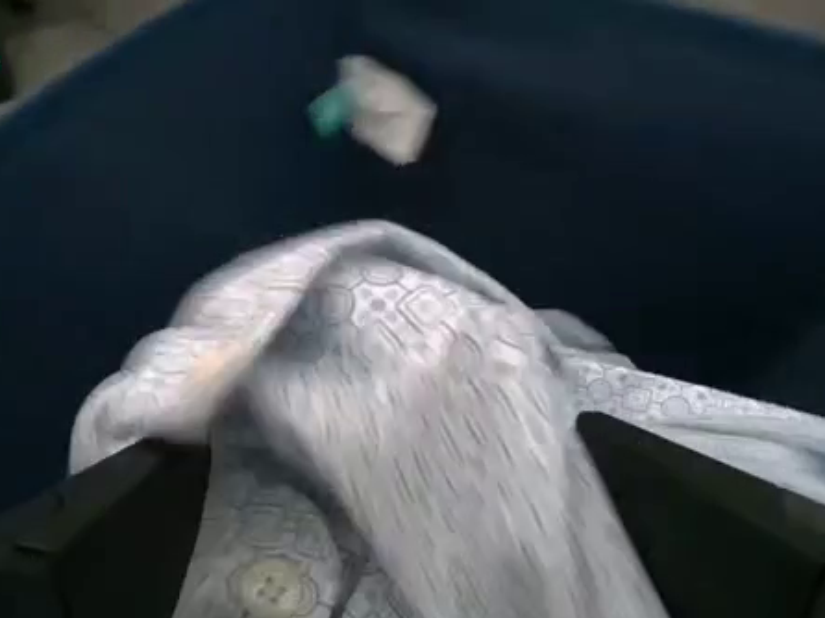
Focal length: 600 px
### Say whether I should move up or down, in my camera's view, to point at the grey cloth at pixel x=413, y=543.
down

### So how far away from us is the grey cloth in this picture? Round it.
11 centimeters

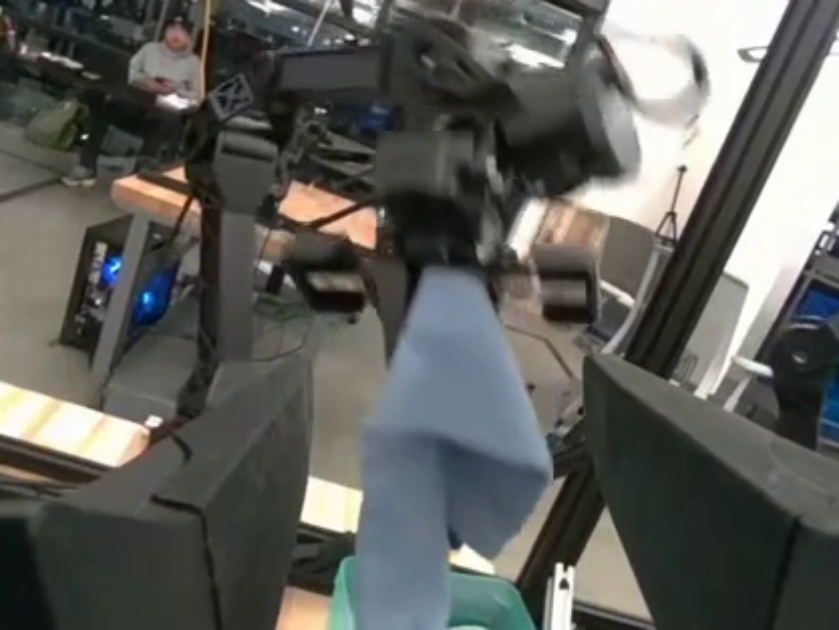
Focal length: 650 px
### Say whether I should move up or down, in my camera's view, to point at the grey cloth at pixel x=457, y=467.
down

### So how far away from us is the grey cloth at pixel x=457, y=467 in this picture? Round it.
31 centimeters

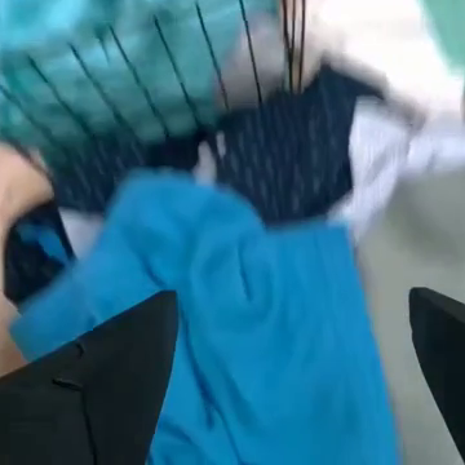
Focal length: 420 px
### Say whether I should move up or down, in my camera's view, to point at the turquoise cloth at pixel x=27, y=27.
up

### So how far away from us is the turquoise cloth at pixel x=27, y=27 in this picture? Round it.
30 centimeters

